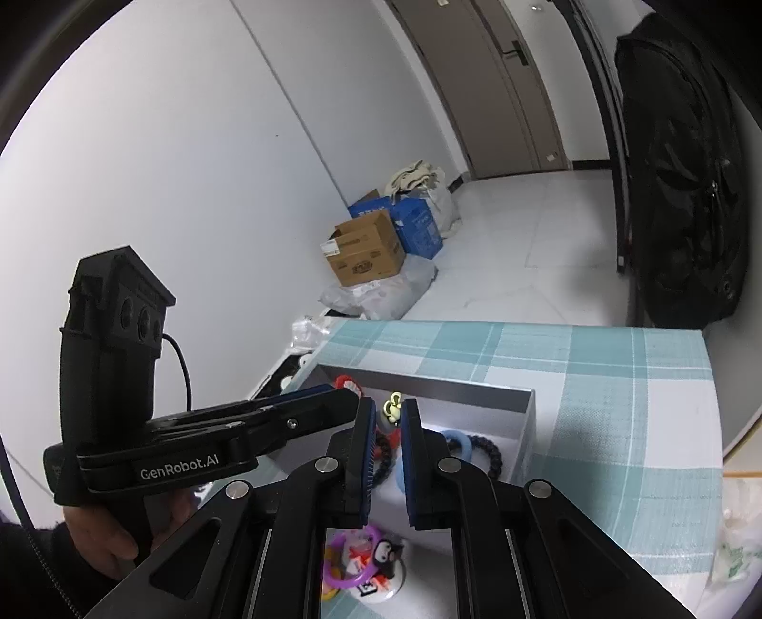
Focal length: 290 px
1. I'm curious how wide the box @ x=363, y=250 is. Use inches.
11.4 inches
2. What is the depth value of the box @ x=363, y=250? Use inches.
42.1 inches
